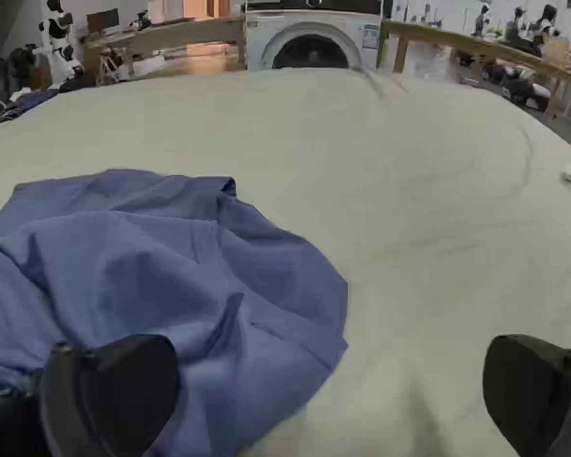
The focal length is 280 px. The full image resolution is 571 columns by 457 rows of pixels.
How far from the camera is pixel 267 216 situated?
24.1cm

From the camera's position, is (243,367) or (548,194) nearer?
(243,367)

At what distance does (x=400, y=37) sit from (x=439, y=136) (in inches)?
36.14

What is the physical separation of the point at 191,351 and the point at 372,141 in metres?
0.318

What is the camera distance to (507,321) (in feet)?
0.478

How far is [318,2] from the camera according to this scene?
859mm

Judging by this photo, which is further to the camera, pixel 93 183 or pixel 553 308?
pixel 93 183

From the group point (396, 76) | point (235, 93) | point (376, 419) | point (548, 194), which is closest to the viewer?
point (376, 419)

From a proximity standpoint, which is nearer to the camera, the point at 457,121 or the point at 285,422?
the point at 285,422

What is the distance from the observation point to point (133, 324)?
0.488 feet

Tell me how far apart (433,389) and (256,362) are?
0.099 meters

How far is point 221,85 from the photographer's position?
0.590m

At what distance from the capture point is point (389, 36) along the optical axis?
3.167 feet

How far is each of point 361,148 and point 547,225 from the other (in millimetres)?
246

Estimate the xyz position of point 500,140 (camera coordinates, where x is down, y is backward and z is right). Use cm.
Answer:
(-14.8, -36.0, 36.6)

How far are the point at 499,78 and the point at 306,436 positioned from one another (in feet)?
16.633

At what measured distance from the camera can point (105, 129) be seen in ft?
1.434

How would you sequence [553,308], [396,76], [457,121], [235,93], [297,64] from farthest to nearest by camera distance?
[297,64], [396,76], [235,93], [457,121], [553,308]

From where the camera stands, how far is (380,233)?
0.717 feet

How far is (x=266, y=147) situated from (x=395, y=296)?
23.9cm

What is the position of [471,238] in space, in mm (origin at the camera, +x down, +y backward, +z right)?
(12, -206, 162)

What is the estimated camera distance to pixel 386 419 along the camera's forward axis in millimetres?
118

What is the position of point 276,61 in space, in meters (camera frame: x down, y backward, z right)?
(-0.736, -1.082, -0.063)
